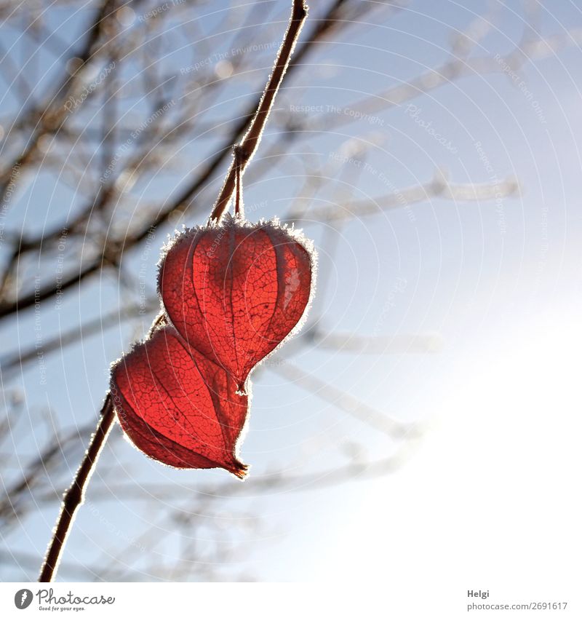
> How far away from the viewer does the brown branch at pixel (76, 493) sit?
I'd estimate 24.2 cm.
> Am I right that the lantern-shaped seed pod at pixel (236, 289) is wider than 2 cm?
Yes
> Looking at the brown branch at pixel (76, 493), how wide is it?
0.5 cm wide.
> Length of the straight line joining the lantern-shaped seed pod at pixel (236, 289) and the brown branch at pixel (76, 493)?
Around 7.3 cm, point to point.
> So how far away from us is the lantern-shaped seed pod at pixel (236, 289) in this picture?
26.2 cm or so.
